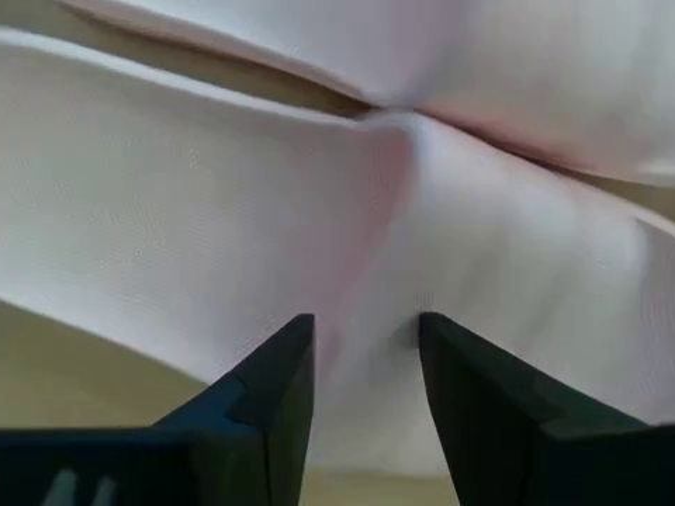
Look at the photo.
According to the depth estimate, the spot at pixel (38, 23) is 143 mm from the camera.
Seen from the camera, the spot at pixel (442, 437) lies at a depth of 93 mm.
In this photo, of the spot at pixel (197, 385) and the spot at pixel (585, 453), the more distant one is the spot at pixel (197, 385).
